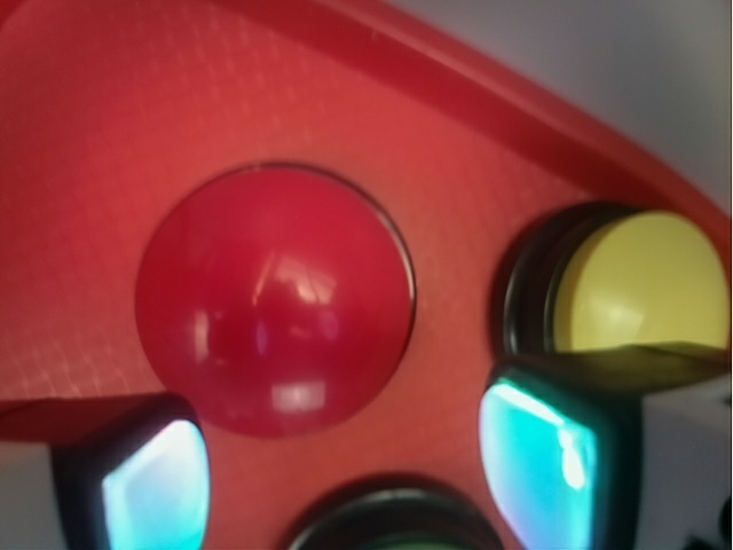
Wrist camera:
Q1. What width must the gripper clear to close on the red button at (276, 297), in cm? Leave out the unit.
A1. 7.4

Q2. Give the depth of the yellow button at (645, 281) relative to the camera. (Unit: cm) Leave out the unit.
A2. 10.8

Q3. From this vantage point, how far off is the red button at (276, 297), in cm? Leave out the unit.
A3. 9.5

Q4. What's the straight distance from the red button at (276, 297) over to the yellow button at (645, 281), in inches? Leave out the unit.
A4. 4.3

